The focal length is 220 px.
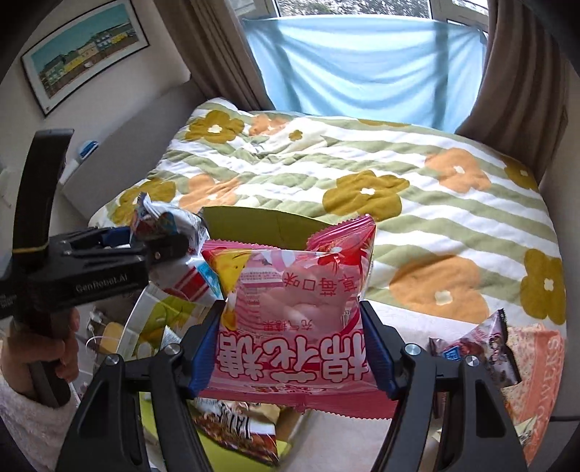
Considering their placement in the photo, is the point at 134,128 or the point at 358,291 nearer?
the point at 358,291

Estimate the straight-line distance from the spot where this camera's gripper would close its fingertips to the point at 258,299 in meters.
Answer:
0.040

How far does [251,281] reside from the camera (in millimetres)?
98

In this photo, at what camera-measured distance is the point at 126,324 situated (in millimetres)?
239

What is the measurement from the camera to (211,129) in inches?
37.40

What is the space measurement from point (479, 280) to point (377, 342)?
564mm

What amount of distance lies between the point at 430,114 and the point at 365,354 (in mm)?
1341

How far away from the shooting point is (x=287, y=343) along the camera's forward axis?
0.290 ft

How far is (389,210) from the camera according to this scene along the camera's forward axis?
1.944ft

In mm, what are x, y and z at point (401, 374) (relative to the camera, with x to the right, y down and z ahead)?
(38, 43, 61)

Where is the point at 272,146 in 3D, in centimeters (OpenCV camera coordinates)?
(-8.1, -43.9, 89.6)

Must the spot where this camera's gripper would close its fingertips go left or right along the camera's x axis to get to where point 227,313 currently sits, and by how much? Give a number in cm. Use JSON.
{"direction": "left", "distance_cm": 3.0}

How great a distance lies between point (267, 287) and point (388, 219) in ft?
1.865

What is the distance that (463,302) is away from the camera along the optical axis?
399 mm

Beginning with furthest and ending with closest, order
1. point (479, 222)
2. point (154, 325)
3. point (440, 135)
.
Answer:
point (440, 135) → point (479, 222) → point (154, 325)

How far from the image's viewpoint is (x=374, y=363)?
75 millimetres

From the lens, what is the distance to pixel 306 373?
3.34 inches

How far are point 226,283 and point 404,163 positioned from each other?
31.51 inches

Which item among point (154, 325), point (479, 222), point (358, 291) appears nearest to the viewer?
point (358, 291)

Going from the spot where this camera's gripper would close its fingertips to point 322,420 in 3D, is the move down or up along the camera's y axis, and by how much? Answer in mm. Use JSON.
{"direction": "down", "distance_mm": 187}

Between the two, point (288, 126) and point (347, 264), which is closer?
point (347, 264)

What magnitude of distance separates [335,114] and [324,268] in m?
1.347

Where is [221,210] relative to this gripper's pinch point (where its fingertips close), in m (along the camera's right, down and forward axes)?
(-0.097, -0.088, 0.167)

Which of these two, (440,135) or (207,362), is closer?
(207,362)

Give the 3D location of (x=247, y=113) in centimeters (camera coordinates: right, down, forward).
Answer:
(-24.5, -77.0, 108.7)

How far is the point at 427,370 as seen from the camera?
55 mm

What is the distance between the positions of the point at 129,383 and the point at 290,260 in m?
0.087
